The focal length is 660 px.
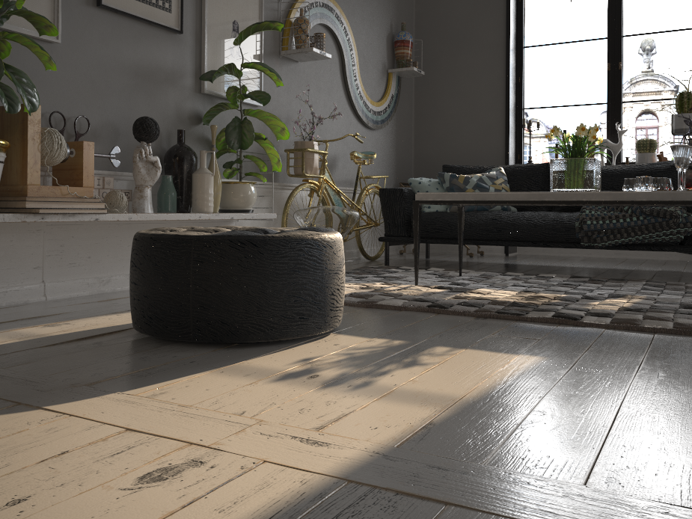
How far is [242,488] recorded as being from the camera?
3.31 ft

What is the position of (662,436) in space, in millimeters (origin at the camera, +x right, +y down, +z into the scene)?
(585, 325, 1256)

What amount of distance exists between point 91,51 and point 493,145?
4032 millimetres

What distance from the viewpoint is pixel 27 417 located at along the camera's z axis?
133 cm

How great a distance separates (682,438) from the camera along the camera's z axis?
1246 mm

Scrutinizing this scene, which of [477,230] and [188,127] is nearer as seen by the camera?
[188,127]

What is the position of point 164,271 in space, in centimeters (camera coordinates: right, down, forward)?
(-55, 3, 200)

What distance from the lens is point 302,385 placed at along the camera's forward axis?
1.59 metres

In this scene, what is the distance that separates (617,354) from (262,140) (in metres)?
2.48

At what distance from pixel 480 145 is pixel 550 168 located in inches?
117

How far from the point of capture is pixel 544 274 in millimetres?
4116

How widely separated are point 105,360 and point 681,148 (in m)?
2.68

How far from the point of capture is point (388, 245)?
4.95 meters

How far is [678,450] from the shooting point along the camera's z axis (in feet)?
3.88

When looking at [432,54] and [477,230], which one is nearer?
[477,230]

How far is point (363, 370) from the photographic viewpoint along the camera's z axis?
1735 millimetres

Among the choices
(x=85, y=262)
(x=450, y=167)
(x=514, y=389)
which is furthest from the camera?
(x=450, y=167)

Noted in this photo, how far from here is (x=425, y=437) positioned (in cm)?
124

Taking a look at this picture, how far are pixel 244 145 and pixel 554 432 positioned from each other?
277 cm

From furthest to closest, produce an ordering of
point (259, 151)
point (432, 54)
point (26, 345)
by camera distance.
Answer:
point (432, 54)
point (259, 151)
point (26, 345)

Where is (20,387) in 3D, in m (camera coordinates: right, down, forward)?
(-0.75, 0.29, 1.54)

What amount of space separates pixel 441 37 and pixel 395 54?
0.64 metres

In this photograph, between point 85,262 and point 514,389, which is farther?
point 85,262
